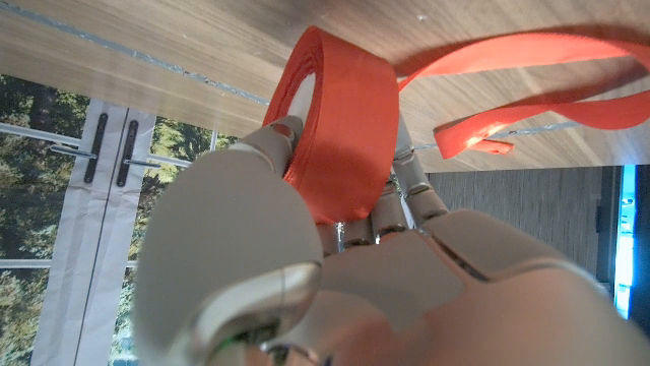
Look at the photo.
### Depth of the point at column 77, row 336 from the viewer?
About 40.6 centimetres.

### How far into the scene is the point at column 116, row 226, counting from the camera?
About 43.2 centimetres.

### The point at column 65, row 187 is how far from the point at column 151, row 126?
About 16.9 centimetres.

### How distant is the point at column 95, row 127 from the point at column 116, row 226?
About 17.4 centimetres.

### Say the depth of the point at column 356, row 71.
About 10.1 centimetres.

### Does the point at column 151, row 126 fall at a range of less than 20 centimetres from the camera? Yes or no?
No.

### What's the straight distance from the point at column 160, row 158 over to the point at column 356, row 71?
About 51.3 centimetres.

